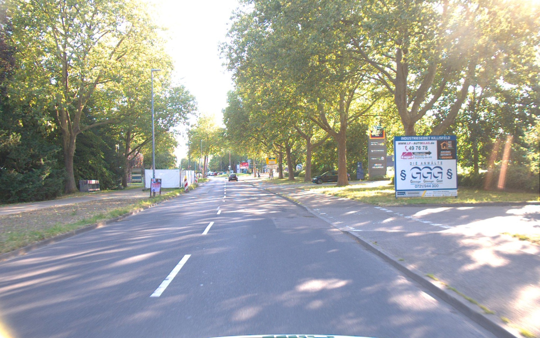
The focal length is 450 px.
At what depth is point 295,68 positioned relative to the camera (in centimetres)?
2492

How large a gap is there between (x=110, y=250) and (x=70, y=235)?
3.41m

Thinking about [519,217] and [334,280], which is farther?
[519,217]

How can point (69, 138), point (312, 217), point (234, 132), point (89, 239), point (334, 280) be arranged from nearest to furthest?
point (334, 280), point (89, 239), point (312, 217), point (69, 138), point (234, 132)

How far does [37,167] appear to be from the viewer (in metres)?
31.2

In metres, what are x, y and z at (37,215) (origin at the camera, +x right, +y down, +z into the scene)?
(-9.58, 1.90, 18.36)

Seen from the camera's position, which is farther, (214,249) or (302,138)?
(302,138)

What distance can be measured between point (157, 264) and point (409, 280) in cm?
413

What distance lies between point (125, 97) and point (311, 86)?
21231 mm

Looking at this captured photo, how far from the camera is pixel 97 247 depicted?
34.2 feet

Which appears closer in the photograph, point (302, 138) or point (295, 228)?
point (295, 228)

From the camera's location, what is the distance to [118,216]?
17.6 meters

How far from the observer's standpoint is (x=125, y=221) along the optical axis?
57.6 feet

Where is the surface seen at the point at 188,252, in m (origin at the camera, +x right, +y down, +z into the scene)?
(-1.69, 1.61, 8.90)

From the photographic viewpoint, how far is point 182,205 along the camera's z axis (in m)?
25.0

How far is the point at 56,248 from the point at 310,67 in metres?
16.7

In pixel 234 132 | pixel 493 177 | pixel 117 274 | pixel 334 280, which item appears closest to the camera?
pixel 334 280

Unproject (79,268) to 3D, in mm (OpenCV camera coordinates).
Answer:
(-3401, 1693, 7912)

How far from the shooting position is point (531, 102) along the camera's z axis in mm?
31583

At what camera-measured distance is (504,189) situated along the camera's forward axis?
91.2ft

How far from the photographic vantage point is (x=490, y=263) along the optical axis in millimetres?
7336

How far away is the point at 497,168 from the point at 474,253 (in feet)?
92.5

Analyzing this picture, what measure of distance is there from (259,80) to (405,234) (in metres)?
30.5
